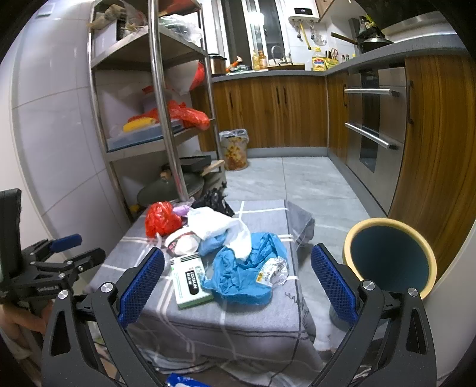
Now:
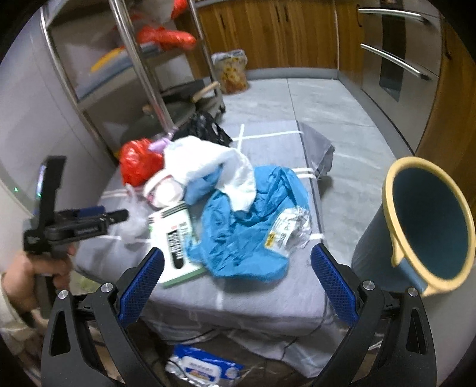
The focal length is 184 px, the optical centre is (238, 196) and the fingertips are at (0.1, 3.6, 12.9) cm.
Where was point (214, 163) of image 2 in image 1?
[223, 228]
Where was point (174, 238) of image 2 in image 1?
[191, 275]
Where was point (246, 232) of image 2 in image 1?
[243, 272]
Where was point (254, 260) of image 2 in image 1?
[249, 290]
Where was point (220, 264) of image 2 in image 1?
[226, 289]
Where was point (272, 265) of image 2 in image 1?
[261, 292]
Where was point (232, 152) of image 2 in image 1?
[237, 222]
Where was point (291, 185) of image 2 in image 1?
[275, 244]
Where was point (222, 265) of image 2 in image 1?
[228, 290]
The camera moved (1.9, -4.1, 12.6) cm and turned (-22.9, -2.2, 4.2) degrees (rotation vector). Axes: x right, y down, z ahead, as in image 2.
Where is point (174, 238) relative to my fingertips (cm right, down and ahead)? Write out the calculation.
Match in image 1: (191, 275)
Lens distortion: too large to triangulate
Estimated depth ~ 25.4 cm
Right of the camera ~ -9.4 cm
Down from the camera ~ 6.1 cm
Offset = (right, down, depth) - fingertips = (-9.4, 6.1, 25.4) - (0.1, 3.6, 12.9) = (-9.5, 2.5, 12.5) cm
Between the fingers? no
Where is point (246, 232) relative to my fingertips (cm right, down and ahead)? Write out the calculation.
Match in image 1: (243, 272)
Lens distortion: too large to triangulate
Estimated depth ~ 22.3 cm
Right of the camera = (x - centre x) * depth / focal length = (246 - 238) * 22.3 / 184 = 1.0 cm
Down from the camera = (y - centre y) * depth / focal length = (232 - 196) * 22.3 / 184 = 4.4 cm
Offset = (right, down, depth) - fingertips = (1.0, 4.4, 22.3) - (0.1, 3.6, 12.9) = (0.9, 0.8, 9.4) cm
Between the fingers? no
